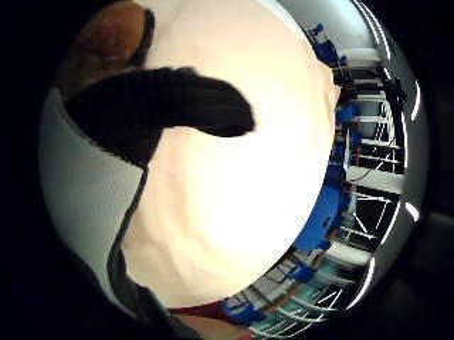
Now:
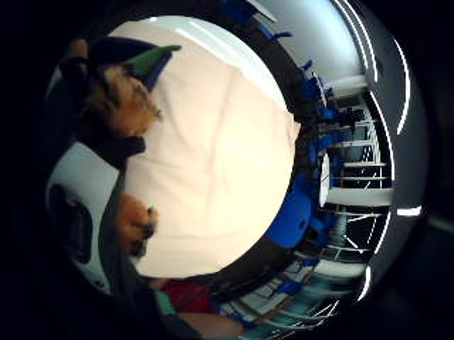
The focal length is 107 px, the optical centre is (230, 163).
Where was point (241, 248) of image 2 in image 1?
[260, 272]
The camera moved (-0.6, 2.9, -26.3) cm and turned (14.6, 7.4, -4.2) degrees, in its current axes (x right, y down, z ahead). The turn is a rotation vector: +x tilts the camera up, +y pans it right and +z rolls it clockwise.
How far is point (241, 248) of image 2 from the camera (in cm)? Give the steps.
Same point in image 1: (260, 272)
Lens distortion: too large to triangulate
Depth ≈ 41.6 cm
